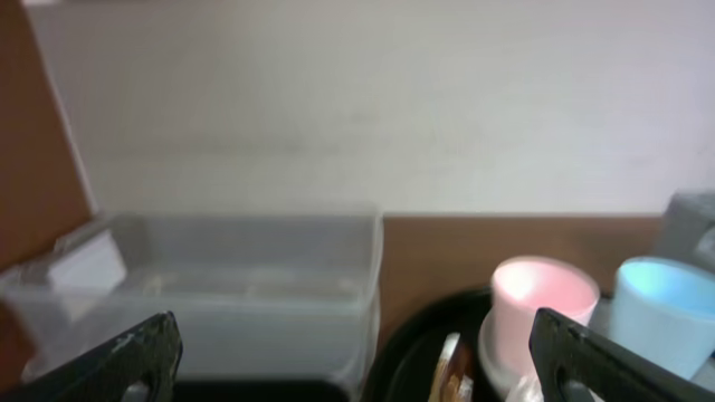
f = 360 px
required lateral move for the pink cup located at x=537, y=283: Right
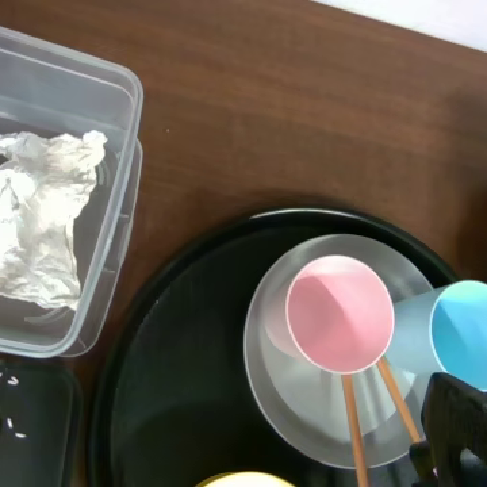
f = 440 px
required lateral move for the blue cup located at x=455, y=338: Right
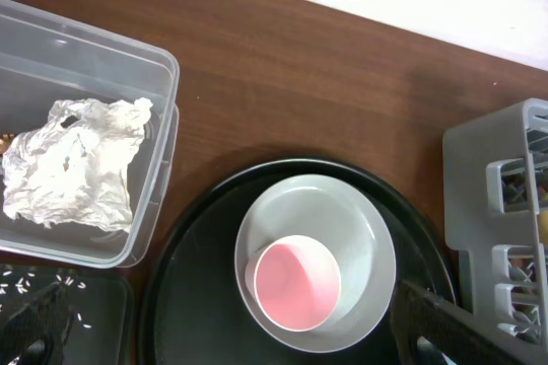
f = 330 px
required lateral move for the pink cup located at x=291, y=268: Right
